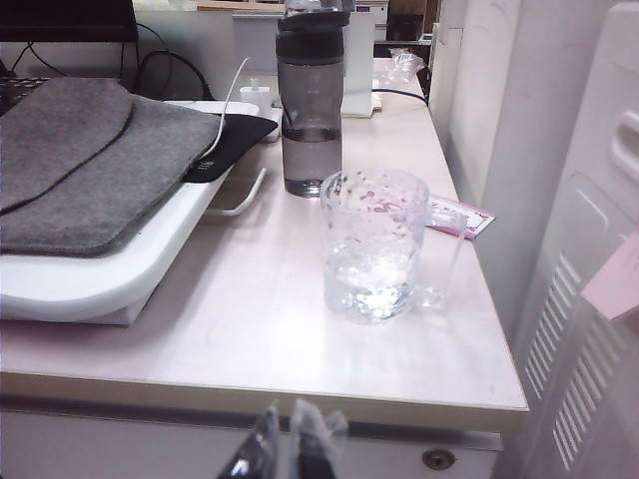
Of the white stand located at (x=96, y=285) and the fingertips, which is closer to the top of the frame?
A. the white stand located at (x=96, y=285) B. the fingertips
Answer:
A. the white stand located at (x=96, y=285)
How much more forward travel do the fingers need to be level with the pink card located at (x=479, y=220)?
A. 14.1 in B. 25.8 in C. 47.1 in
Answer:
A. 14.1 in
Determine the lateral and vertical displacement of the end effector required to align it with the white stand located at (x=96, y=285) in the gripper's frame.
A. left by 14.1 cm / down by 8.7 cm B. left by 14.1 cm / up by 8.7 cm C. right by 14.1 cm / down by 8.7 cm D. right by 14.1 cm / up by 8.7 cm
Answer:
A. left by 14.1 cm / down by 8.7 cm
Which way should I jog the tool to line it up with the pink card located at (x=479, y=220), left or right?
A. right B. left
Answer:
A. right
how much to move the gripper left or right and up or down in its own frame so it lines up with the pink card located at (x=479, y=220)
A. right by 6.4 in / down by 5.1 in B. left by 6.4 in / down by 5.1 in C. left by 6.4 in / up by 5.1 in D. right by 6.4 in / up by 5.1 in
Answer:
A. right by 6.4 in / down by 5.1 in
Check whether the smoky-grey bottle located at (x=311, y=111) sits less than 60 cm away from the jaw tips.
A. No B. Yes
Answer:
B. Yes
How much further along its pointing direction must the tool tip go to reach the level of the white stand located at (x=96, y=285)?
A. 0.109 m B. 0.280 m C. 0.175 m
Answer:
C. 0.175 m
